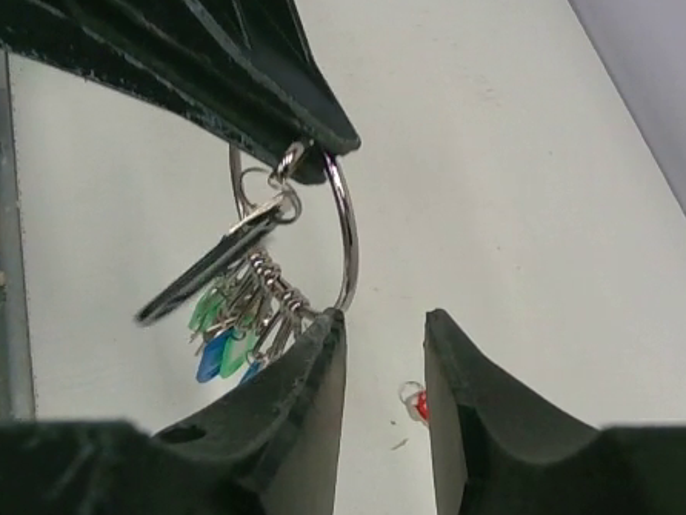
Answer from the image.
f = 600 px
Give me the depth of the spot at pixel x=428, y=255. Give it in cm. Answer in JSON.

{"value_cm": 53.7}

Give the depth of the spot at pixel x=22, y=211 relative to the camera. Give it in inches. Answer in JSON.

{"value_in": 17.1}

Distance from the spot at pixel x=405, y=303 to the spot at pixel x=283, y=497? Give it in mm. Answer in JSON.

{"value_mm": 445}

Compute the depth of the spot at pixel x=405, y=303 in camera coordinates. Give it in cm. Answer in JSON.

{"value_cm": 50.6}

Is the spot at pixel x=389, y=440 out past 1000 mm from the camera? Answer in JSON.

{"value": false}

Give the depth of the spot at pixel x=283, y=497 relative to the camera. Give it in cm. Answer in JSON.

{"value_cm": 6.5}

